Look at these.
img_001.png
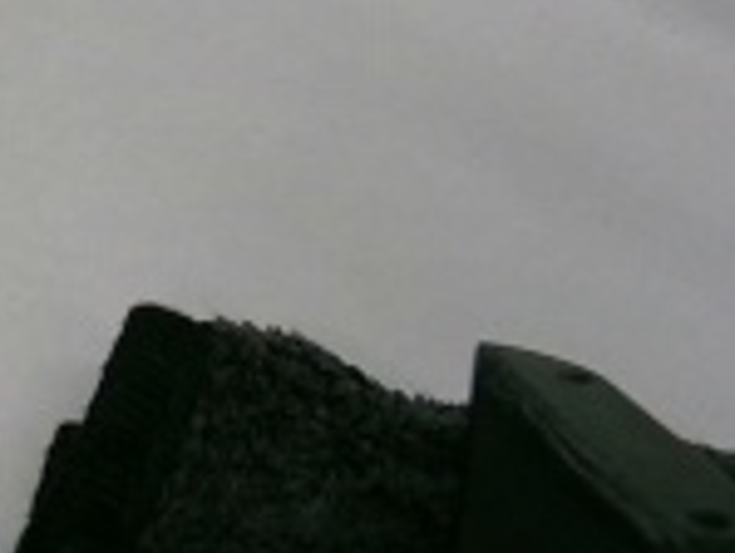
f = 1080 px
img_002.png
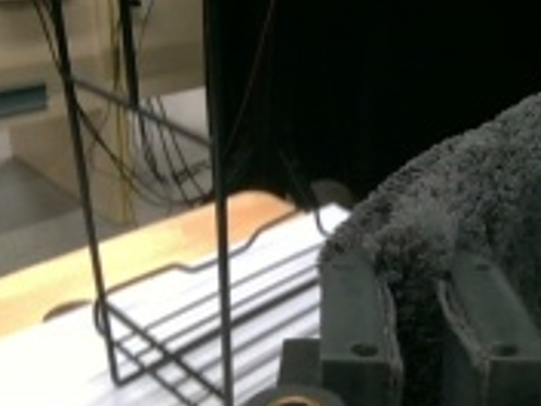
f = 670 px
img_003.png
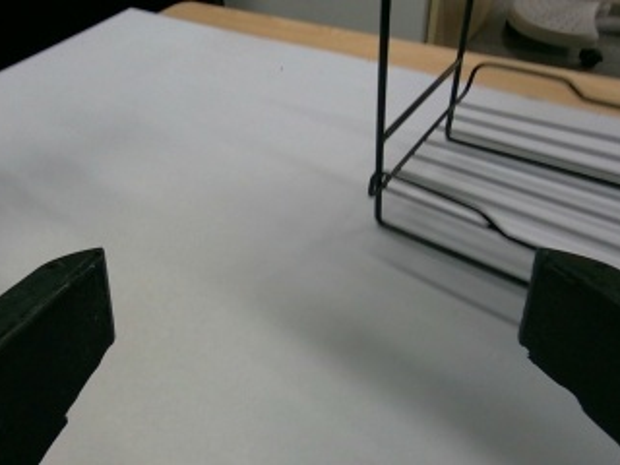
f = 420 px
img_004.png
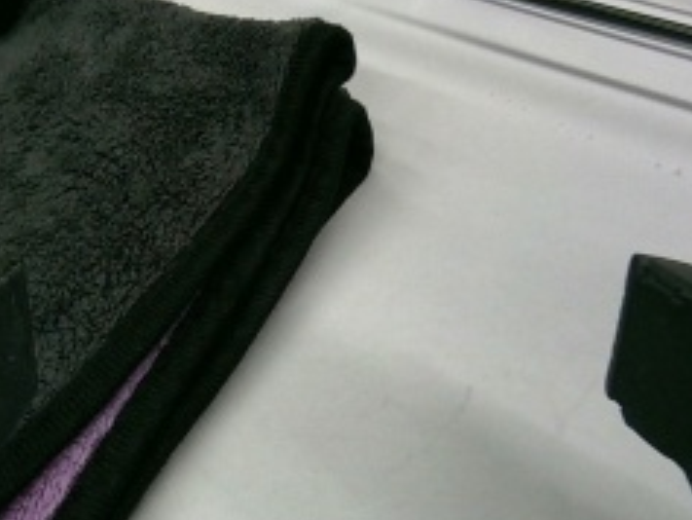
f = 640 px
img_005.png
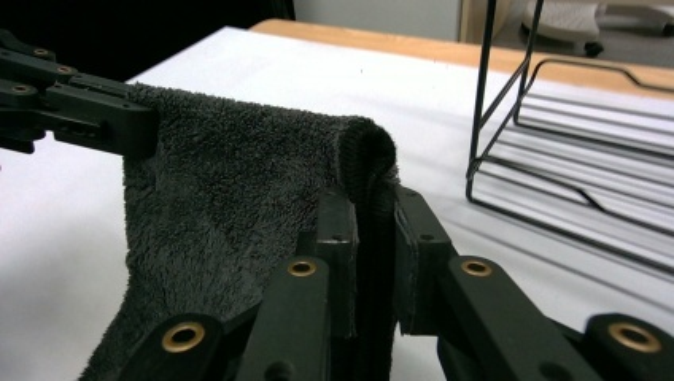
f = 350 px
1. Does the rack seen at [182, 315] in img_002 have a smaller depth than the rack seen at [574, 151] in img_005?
No.
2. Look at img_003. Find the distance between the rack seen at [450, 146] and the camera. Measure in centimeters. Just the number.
32.8
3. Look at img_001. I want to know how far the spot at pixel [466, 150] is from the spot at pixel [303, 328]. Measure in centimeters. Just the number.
3.8
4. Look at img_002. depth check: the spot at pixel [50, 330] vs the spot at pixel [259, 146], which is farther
spot at pixel [259, 146]
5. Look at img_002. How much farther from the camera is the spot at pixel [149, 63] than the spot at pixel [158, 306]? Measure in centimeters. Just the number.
120.7
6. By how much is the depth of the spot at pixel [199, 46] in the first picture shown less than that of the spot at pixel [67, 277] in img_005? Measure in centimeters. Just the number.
10.9
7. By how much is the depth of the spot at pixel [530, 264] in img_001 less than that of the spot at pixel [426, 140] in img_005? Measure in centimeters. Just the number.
16.7
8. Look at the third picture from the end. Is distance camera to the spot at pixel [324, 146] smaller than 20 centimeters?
No.
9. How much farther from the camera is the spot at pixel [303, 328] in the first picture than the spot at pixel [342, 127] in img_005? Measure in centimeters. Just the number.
4.2
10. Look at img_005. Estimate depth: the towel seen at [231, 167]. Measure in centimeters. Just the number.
13.9
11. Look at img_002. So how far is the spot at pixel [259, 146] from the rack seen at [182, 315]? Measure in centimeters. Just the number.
119.5
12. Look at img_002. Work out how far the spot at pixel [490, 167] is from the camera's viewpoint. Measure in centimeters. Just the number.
13.0
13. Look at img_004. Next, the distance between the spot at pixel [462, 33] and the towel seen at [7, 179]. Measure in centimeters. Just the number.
14.4
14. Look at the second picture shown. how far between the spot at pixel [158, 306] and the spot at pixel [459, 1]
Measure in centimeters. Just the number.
101.0
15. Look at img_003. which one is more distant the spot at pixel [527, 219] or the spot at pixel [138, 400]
spot at pixel [527, 219]
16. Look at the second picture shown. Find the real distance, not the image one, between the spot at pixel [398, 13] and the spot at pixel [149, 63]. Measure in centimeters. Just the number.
62.3
